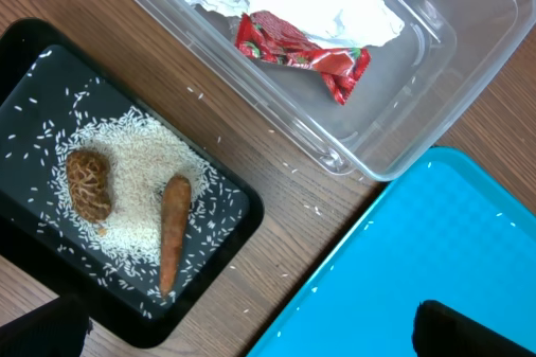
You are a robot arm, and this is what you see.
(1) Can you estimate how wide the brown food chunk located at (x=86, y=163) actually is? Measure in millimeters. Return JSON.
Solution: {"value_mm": 33}
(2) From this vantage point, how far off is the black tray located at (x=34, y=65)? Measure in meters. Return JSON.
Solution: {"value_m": 0.32}
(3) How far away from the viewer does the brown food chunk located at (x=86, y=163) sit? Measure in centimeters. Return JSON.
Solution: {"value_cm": 31}
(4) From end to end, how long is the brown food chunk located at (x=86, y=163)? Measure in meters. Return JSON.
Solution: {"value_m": 0.06}
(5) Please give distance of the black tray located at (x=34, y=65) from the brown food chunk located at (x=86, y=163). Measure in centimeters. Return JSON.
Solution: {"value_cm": 11}
